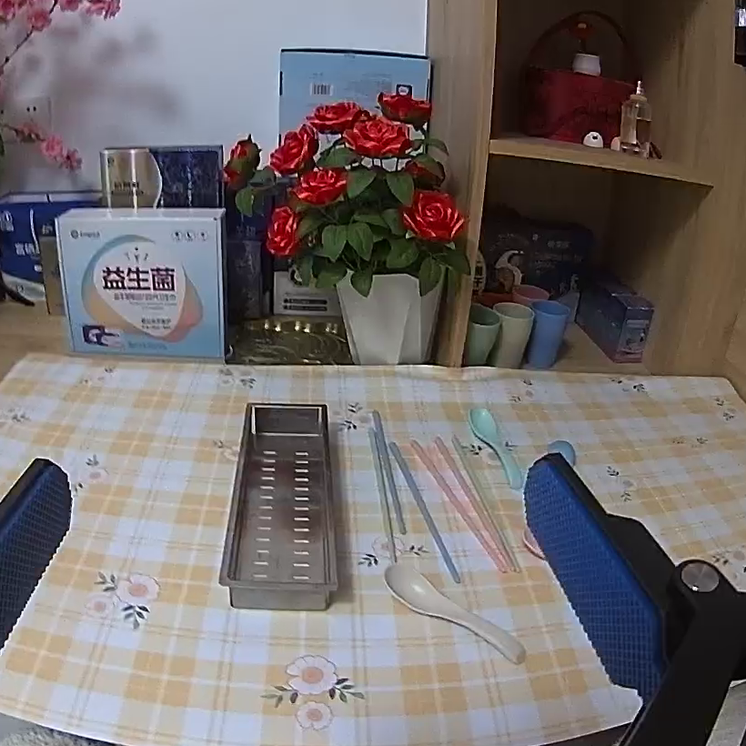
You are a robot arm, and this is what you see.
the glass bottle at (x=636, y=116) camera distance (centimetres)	75.0
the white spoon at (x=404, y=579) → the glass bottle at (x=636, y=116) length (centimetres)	77.1
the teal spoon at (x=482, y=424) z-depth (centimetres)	68.4
